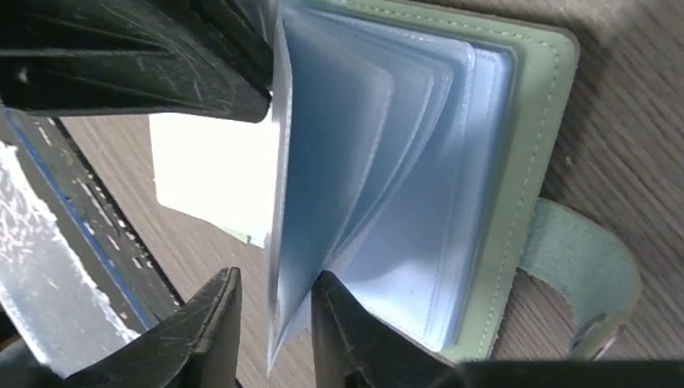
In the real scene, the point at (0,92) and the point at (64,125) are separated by 19.6 cm, point to point.
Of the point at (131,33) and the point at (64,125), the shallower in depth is the point at (131,33).
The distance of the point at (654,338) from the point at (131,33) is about 15.0 cm.
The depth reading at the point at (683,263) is 12.1 cm.
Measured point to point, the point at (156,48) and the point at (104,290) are 28.9 cm apart.
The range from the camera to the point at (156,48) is 14.1 cm.
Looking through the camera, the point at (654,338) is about 13.1 cm away.
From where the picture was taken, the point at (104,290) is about 37.6 cm away.
